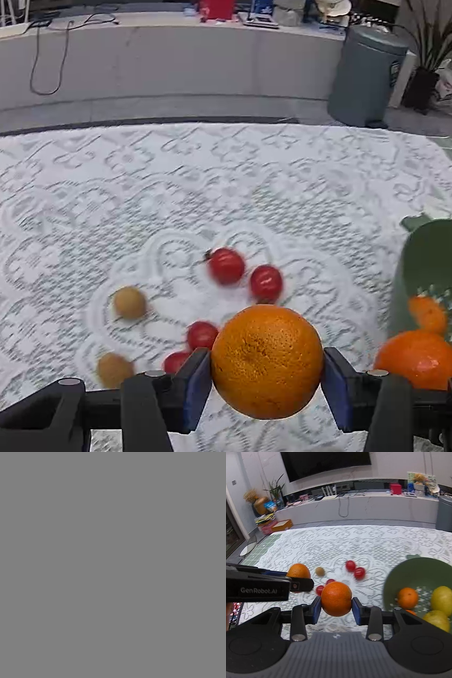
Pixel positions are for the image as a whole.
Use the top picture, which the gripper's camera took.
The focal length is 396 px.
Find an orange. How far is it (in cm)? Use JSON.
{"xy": [266, 361], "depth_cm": 13.4}
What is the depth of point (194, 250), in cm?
37.1
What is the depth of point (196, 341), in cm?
28.2
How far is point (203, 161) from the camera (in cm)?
47.7
